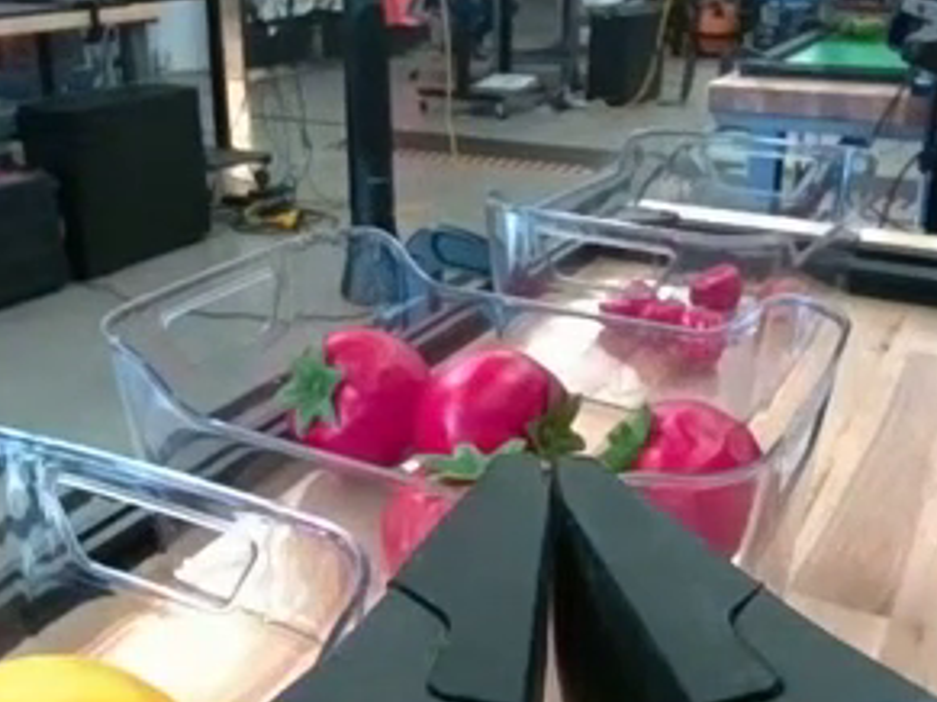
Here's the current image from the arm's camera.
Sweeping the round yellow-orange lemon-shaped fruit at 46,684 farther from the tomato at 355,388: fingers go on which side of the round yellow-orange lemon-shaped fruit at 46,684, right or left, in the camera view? right
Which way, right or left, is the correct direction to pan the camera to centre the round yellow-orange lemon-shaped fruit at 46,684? left
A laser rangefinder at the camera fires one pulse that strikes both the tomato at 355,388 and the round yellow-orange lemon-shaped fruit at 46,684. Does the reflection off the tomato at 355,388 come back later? yes
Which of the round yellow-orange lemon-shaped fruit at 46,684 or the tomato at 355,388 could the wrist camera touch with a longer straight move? the tomato
